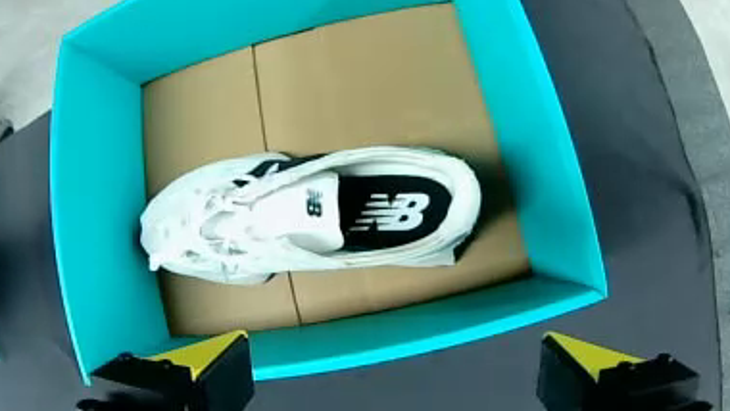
Query: If the white shoe and the white logo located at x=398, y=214 swapped places, would the white shoe end up farther right in the picture?
Result: yes
Query: To slide the white logo away from the white shoe, which way do I push it, right or left, from the camera's view?
Result: right
